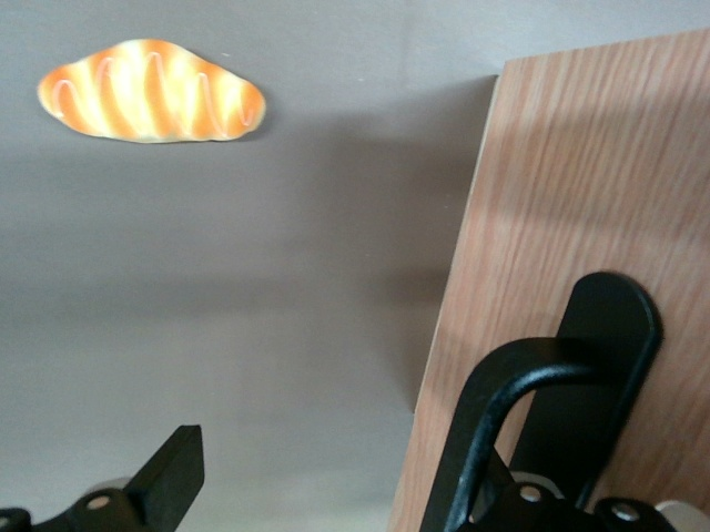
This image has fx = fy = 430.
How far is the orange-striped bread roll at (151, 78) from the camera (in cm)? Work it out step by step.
Physical size ≈ 6.3 cm
Edges: (151, 39), (151, 142)
Size in pixels = 142 - 39 = 103 px
Distance from the camera = focal length · physical size / size in pixels = 430 · 6.3 / 103 = 26.3 cm
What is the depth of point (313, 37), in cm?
30.4
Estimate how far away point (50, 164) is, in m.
0.302
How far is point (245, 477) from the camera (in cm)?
44.0
